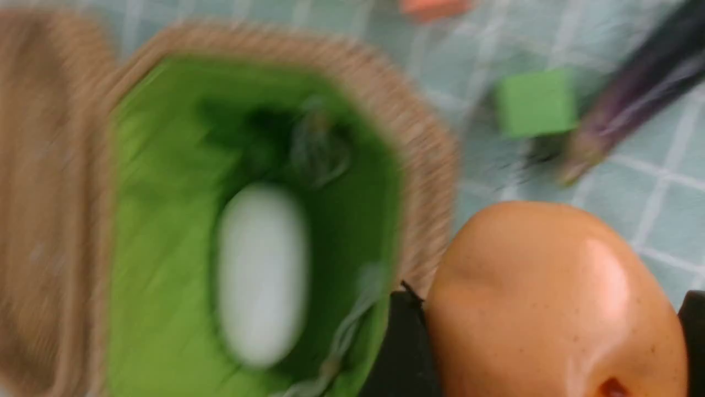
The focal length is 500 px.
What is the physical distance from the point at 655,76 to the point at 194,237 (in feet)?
0.893

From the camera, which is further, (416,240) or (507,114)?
(507,114)

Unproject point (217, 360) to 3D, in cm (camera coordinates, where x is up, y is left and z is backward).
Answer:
(-9.8, 8.7, -31.3)

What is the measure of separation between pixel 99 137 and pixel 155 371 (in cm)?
13.1

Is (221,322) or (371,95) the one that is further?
(221,322)

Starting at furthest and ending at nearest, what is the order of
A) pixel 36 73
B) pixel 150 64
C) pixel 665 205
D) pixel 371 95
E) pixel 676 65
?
pixel 36 73 > pixel 665 205 > pixel 676 65 > pixel 150 64 > pixel 371 95

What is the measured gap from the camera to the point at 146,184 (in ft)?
0.869

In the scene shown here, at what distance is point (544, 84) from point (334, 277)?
0.536 ft

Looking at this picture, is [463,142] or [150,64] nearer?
[150,64]

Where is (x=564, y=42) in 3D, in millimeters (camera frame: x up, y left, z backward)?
(95, -121, -291)

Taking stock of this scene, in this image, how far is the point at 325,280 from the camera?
31.1 centimetres

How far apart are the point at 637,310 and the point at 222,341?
27.7 cm

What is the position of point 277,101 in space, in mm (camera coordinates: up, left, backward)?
(55, 42, -268)

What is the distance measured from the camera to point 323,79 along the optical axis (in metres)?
0.201

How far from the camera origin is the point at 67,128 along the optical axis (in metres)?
0.337

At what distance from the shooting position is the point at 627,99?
0.870 feet

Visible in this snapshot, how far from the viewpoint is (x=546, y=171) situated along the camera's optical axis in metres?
0.303

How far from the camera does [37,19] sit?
0.318 m

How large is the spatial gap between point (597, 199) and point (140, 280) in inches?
10.50

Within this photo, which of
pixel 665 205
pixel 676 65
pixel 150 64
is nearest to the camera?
pixel 150 64

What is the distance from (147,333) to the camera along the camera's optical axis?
0.279 m

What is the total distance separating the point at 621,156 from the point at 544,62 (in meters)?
0.071

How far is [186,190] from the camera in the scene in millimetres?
289
